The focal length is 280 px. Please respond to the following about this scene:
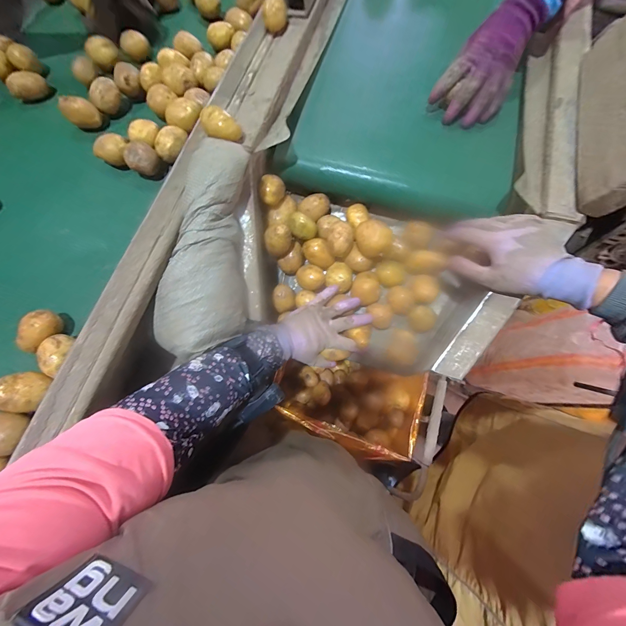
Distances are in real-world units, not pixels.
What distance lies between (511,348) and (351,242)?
32.07 inches

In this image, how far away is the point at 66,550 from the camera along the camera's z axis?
170 mm

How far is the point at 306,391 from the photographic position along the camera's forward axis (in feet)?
2.06

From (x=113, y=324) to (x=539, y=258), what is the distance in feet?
1.65

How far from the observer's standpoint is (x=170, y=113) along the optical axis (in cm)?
44.0

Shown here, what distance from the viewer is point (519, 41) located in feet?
1.36

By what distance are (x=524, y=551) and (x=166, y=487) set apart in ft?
1.41

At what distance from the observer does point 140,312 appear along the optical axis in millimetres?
342

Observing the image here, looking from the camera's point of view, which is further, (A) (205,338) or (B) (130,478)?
(A) (205,338)

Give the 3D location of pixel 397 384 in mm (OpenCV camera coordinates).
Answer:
(190, 160, 626)

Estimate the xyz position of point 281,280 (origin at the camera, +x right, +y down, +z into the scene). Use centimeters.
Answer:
(-6.0, -6.3, 53.4)

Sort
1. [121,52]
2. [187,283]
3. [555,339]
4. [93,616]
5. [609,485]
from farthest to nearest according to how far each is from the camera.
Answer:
[555,339]
[121,52]
[187,283]
[609,485]
[93,616]

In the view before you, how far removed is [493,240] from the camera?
0.35 meters

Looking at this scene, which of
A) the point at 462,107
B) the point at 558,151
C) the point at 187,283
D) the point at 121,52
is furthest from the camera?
the point at 121,52

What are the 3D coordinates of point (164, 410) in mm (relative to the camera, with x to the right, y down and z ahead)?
(-145, 95, 272)

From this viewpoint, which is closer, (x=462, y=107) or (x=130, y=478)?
(x=130, y=478)

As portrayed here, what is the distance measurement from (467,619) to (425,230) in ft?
1.86

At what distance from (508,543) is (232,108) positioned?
0.73 m

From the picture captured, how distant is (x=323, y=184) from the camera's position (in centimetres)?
47.1

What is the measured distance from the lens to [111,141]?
0.42 metres

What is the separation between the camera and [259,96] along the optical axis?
429 mm

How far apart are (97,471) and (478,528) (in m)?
0.51

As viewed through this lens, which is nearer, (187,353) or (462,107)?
(187,353)
